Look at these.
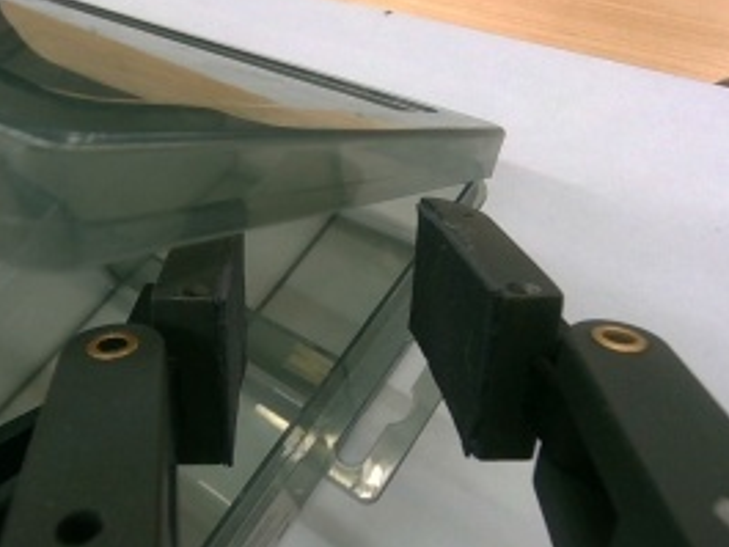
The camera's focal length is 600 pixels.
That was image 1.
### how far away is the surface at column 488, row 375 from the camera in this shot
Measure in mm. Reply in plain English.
About 81 mm.

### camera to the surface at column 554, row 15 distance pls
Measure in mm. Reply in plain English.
The depth is 291 mm.

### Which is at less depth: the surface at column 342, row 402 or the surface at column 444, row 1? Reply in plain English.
Going with the surface at column 342, row 402.

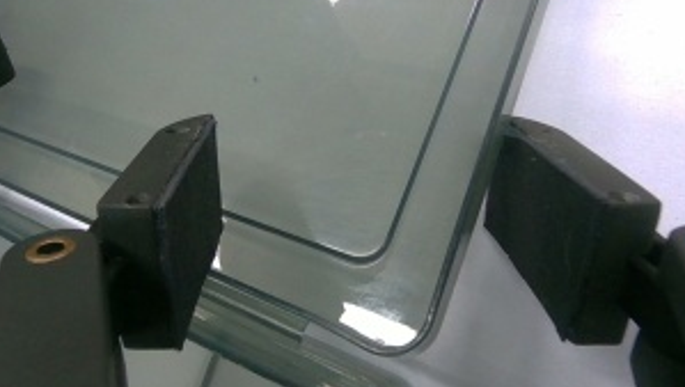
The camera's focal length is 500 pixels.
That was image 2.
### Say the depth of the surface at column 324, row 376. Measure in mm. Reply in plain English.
Around 67 mm.

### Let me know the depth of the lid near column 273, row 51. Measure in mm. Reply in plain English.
134 mm, roughly.

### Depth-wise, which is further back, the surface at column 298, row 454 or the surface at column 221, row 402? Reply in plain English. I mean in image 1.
The surface at column 298, row 454, by depth.

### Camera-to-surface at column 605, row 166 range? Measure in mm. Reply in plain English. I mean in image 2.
The camera is 77 mm from the surface at column 605, row 166.

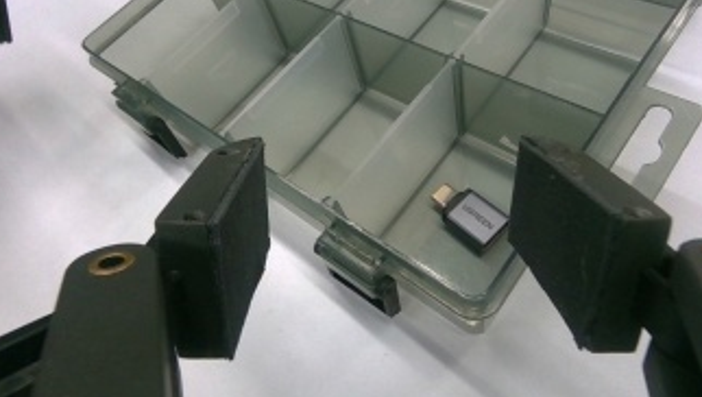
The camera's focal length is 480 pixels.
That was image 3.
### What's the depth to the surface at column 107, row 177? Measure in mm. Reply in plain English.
Estimated at 216 mm.

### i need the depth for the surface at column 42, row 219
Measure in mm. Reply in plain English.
That's 213 mm.

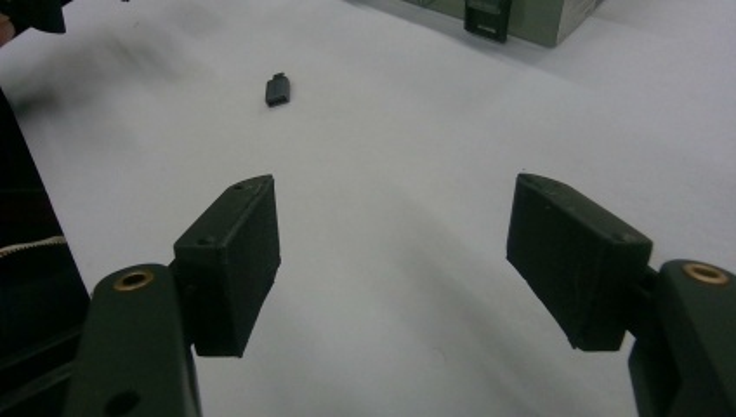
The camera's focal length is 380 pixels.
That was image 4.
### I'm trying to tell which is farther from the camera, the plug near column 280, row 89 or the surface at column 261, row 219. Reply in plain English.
The plug near column 280, row 89, it's more distant.

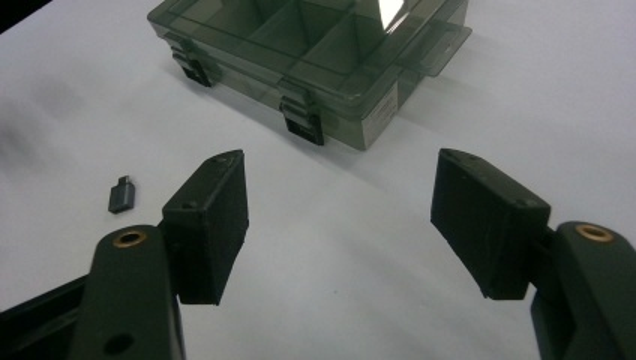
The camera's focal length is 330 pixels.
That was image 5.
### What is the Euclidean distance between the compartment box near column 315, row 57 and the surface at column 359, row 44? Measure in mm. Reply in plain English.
I'd say 31 mm.

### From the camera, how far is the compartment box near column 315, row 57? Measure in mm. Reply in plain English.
Estimated at 184 mm.

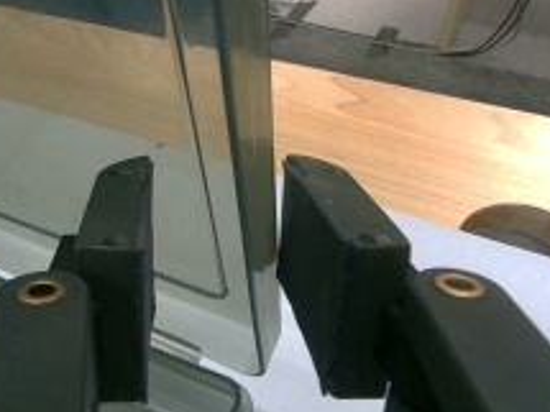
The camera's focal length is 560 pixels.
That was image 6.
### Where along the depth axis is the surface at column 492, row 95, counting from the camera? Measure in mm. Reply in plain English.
Approximately 1300 mm.

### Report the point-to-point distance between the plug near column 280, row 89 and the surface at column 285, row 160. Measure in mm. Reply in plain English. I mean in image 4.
It comes to 54 mm.

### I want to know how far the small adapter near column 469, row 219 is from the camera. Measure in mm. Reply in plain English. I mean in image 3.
156 mm.

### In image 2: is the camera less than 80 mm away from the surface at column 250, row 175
No.

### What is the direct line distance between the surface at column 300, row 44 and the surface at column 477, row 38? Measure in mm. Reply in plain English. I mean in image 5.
Roughly 125 mm.

